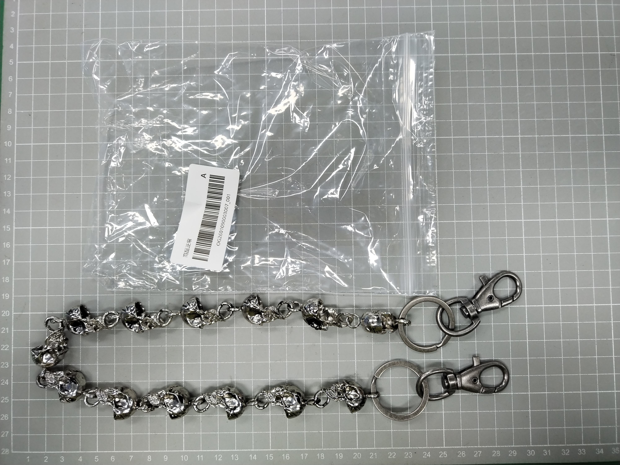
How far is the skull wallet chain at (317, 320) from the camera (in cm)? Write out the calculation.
Edges: (45, 339), (517, 299)
Real span ≈ 26.9 cm
Span in the image = √((517 − 45)² + (339 − 299)²) = 474 px
Focal length ≈ 470 px
Depth = focal length × real span / span in the image = 470 × 26.9 / 474 = 26.7 cm
